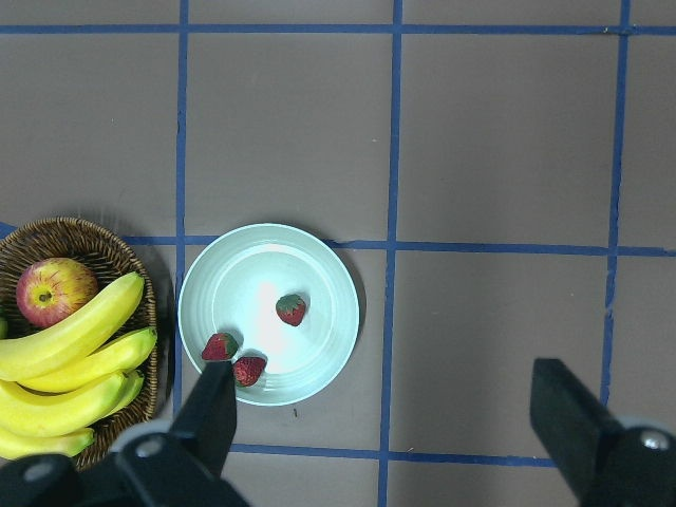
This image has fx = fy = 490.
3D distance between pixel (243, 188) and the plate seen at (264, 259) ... 8.2 centimetres
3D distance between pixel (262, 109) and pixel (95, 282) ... 26.1 centimetres
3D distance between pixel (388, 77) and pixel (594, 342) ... 36.4 centimetres
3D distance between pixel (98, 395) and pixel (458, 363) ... 37.3 centimetres
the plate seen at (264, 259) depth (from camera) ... 54.3 centimetres
